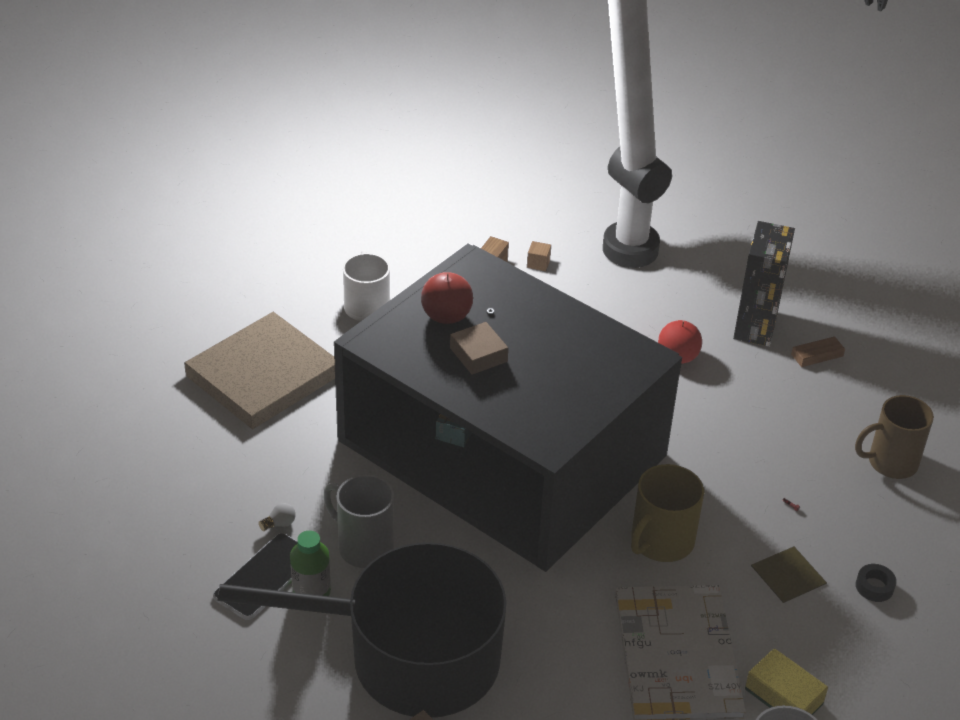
| farther object (the mug at (662, 525) | the cube at (539, 256)) | cube |
| deeper object, the pot at (414, 625) vs point (334, 157) | point (334, 157) |
| distance between point (898, 86) and the mug at (662, 525) (feet) | 4.5 |
| Euclidean the pot at (414, 625)–the cube at (539, 256) (feet) | 2.6 |
